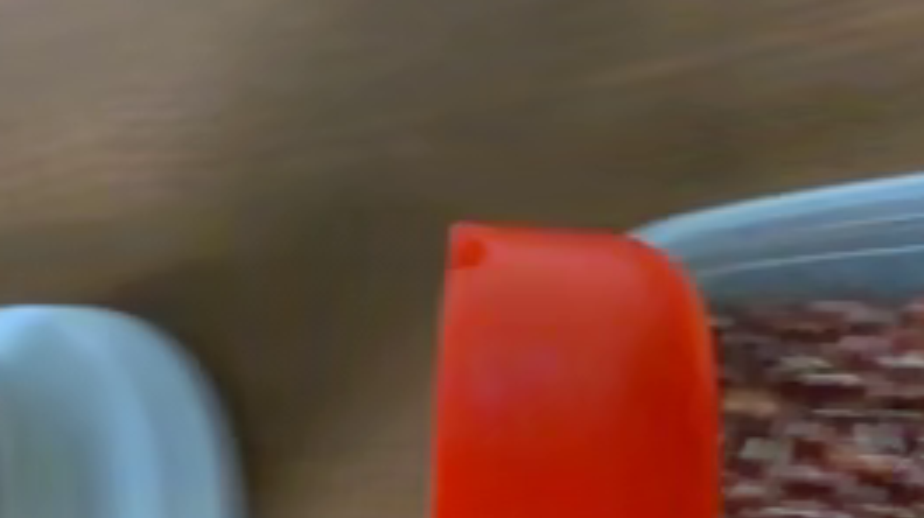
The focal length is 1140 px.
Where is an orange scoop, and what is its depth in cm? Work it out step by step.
Location: (572, 502)
Endpoints: (434, 478), (714, 495)
Span in pixels = √((714 − 434)² + (495 − 478)²) = 281 px
True span ≈ 2.7 cm
Depth = focal length × true span / span in pixels = 1140 × 2.7 / 281 = 11.0 cm
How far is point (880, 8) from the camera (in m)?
0.28
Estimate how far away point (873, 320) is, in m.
0.22
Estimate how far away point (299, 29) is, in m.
0.38
